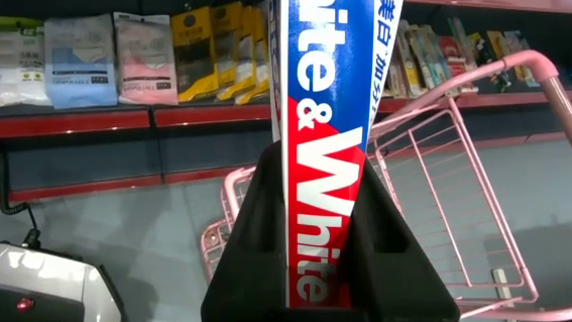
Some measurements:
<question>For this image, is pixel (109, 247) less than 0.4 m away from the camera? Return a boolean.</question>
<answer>false</answer>
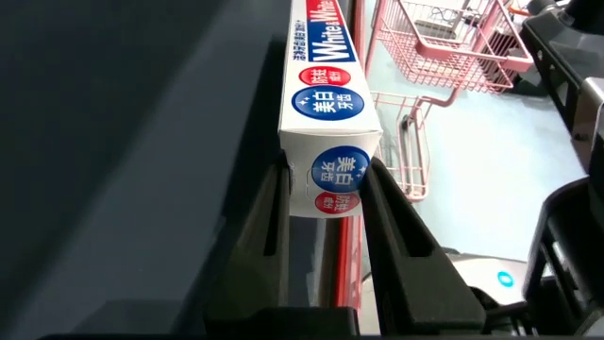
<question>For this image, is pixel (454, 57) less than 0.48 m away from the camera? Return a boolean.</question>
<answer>false</answer>
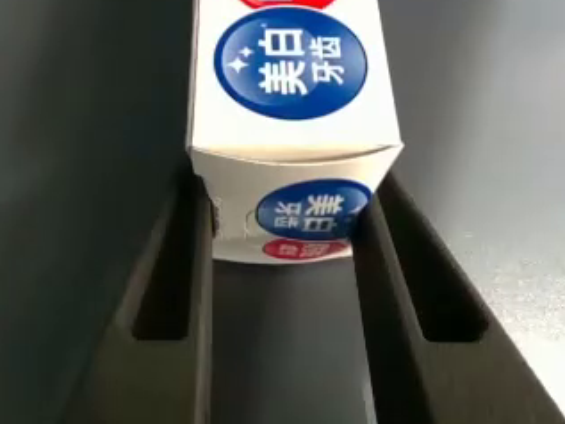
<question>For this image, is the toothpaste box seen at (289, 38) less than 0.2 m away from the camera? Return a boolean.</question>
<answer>true</answer>
